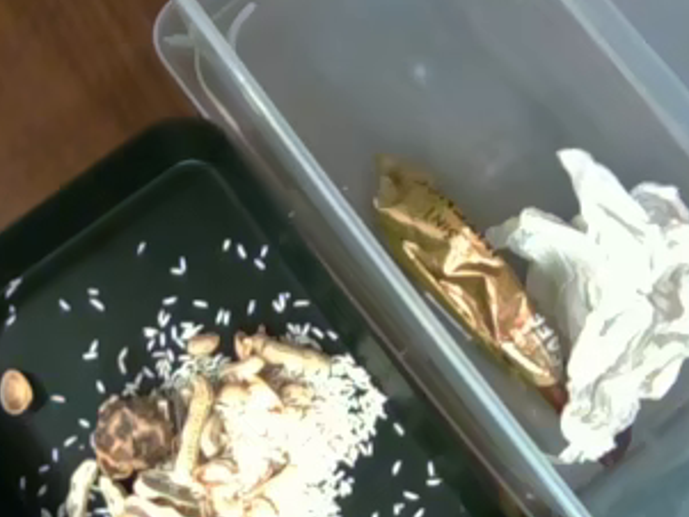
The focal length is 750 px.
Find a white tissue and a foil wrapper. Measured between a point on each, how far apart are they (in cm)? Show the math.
White tissue: pixel (642, 307), depth ≈ 31.2 cm
Foil wrapper: pixel (445, 255), depth ≈ 33.3 cm
Gap across the image ≈ 8.2 cm
Depth gap = 33.3 − 31.2 = 2.1 cm
Straight-line distance = √(gap across the image² + depth gap²) = √(8.2² + 2.1²) = 8.5 cm
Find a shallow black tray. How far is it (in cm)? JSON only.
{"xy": [170, 202], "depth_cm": 36.2}
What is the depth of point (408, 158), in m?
0.362
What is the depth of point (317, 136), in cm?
36.3
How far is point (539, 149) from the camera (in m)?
0.362
